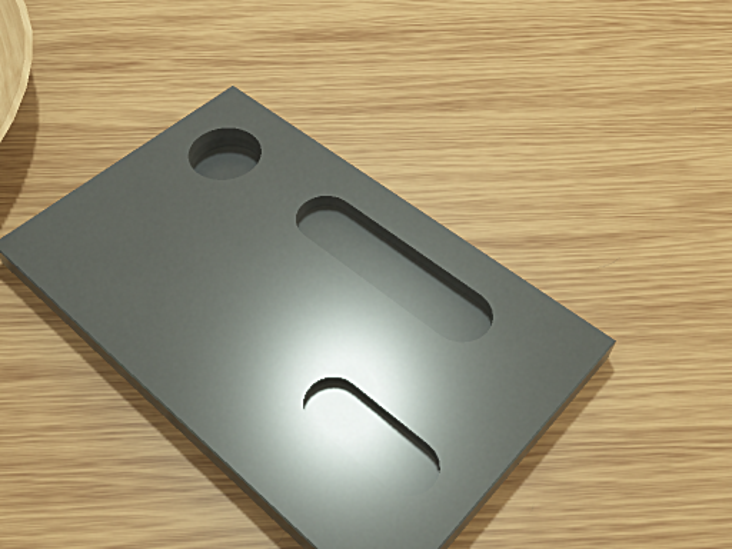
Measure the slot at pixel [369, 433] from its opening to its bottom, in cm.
About 0.4 centimetres
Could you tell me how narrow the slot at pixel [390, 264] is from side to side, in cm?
About 2.0 centimetres
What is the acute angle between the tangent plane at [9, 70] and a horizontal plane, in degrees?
About 36°
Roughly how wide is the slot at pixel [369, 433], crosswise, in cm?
About 1.7 centimetres
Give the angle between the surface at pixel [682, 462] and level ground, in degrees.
About 0°
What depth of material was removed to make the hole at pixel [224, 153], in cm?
About 1.0 centimetres
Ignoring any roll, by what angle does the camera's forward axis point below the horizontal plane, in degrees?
About 54°
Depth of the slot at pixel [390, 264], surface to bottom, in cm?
About 0.5 centimetres
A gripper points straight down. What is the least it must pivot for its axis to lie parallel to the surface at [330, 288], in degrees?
About 90°
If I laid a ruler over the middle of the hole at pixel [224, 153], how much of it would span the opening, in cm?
About 2.6 centimetres
